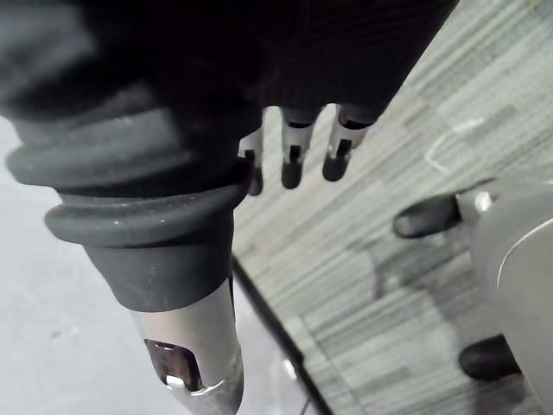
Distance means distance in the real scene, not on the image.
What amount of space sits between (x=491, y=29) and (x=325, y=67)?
596mm

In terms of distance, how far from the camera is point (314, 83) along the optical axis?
0.241 feet

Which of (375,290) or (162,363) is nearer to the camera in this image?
(162,363)

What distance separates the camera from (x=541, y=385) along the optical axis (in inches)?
6.63

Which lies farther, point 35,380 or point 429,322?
point 429,322

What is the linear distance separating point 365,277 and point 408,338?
0.142 meters

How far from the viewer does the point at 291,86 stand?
2.88 inches

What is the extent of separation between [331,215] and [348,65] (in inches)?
20.52

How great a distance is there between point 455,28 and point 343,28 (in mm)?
596

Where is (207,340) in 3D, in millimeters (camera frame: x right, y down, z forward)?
(-18, 36, 77)

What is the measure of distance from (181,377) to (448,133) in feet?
1.863

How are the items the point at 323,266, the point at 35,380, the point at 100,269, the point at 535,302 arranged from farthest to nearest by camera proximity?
the point at 323,266 → the point at 35,380 → the point at 535,302 → the point at 100,269

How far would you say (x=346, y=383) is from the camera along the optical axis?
582 millimetres

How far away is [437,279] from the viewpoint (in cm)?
49.5

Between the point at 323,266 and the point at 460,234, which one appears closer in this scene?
the point at 460,234

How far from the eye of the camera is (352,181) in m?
0.552

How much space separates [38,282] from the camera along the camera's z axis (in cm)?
34.0

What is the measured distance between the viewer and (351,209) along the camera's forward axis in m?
0.556

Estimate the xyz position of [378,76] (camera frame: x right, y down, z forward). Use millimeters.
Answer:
(32, -41, 75)

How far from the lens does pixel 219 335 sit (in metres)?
0.079

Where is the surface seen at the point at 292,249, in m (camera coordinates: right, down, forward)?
(0.056, 0.076, 0.620)

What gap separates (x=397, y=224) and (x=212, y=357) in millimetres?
512

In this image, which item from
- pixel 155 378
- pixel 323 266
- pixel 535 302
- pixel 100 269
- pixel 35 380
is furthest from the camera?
pixel 323 266
